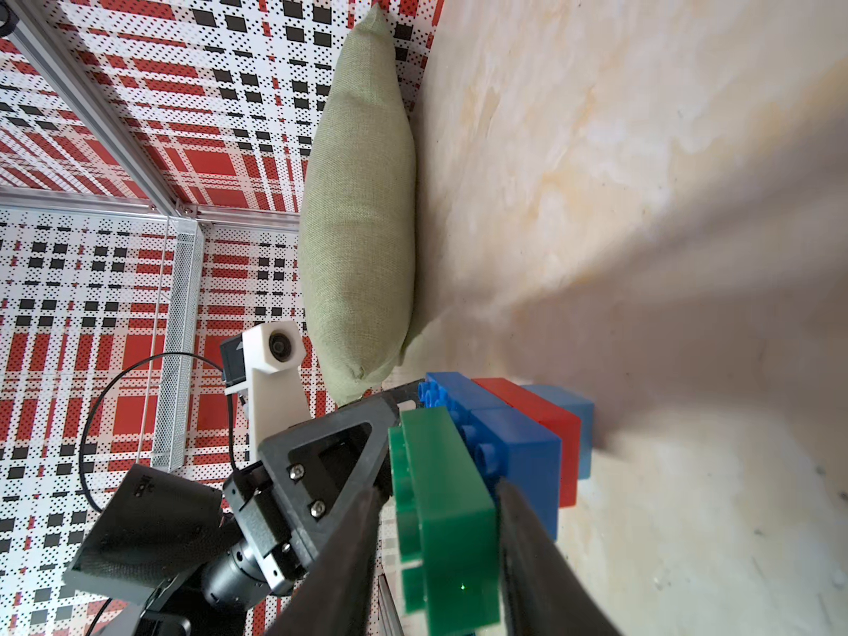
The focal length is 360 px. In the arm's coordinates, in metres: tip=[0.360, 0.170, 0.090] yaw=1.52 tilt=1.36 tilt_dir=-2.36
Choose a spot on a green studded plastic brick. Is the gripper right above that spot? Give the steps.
Green studded plastic brick: pixel (449, 496)
Spot straight below the gripper: (566, 507)
Gap right in the image ≈ 0.012 m, ignoring height (the point only appears left of the landing spot because of the viewpoint)
Gap up in the image ≈ 0.007 m
Image right, in the arm's axes = (cos(yaw), sin(yaw)) = (cos(1.52), sin(1.52)) = (0.051, 0.999)
Image up, in the arm's axes = (-sin(yaw), cos(yaw)) = (-0.999, 0.051)
Move = gap right × image right + gap up × image up = 0.012 × (0.051, 0.999) + 0.007 × (-0.999, 0.051) = (-0.006, 0.012) m
Goal = tip + move = (0.360, 0.170) + (-0.006, 0.012) = (0.354, 0.182) m
Distance to move = √((-0.006)² + 0.012²) = 0.013 m
Lined up (within 0.02 m)? 0.013 < 0.02, so yes
